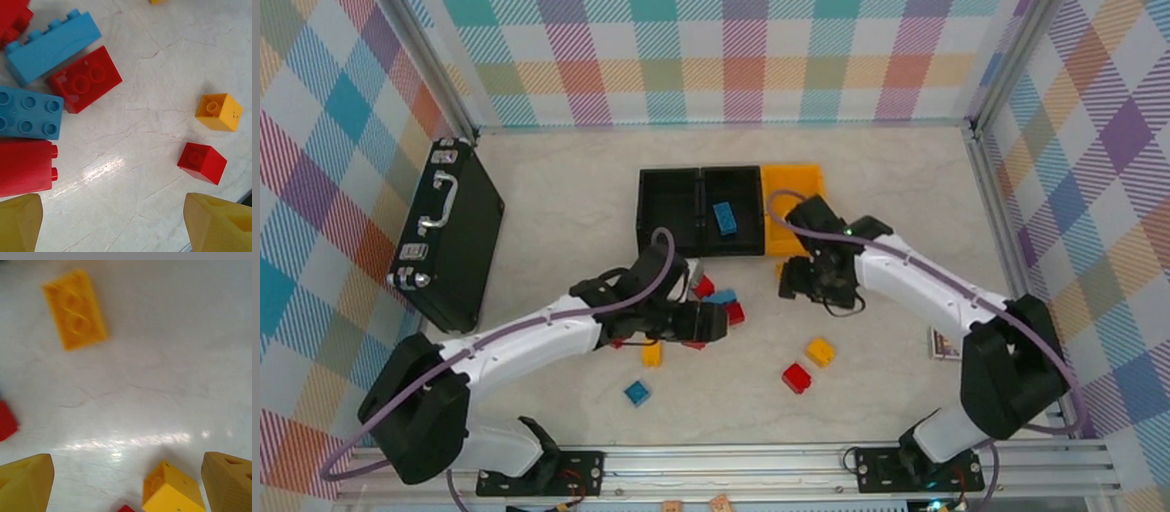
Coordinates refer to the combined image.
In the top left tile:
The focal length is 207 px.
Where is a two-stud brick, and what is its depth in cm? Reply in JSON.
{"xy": [85, 85], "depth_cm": 15.5}
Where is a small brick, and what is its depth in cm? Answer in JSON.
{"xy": [219, 111], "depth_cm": 23.4}
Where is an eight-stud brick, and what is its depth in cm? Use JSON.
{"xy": [6, 109], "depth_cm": 13.0}
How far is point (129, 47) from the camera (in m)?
0.197
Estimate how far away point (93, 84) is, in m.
0.159
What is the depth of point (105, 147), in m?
0.191
